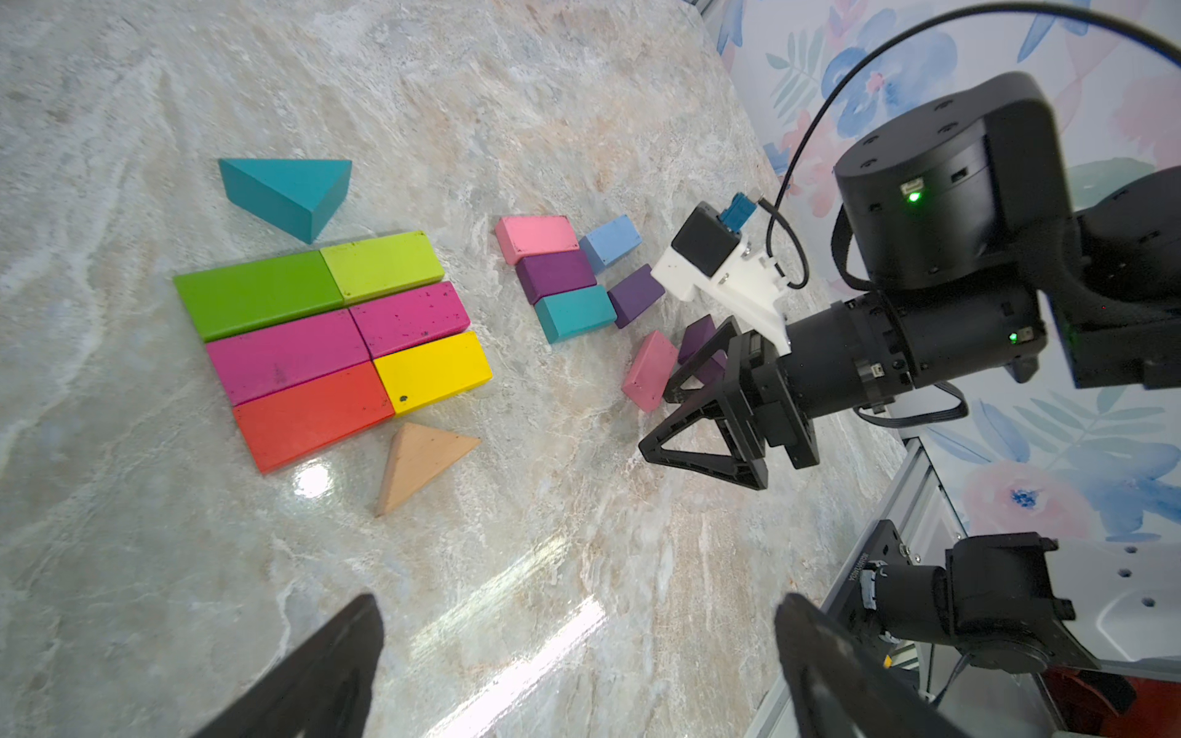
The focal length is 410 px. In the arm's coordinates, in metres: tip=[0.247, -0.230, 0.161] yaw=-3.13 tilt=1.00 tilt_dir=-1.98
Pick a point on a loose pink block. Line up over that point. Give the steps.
Loose pink block: pixel (648, 377)
Going straight down, the gripper lands at: (426, 586)
Offset right in the image ~ 0.149 m
Offset up in the image ~ 0.136 m
Image right, in the arm's axes = (cos(yaw), sin(yaw)) = (cos(-3.13), sin(-3.13)) = (-1.000, -0.012)
Image up, in the arm's axes = (-sin(yaw), cos(yaw)) = (0.012, -1.000)
Move = offset right * image right + offset up * image up = 0.149 * (-1.000, -0.012) + 0.136 * (0.012, -1.000) = (-0.147, -0.138) m
New position = tip + move = (0.247, -0.230) + (-0.147, -0.138) = (0.100, -0.368) m
Distance to move = sqrt((-0.147)**2 + (-0.138)**2) = 0.202 m
Already lined up (within 0.02 m)? 0.202 >= 0.02, so no
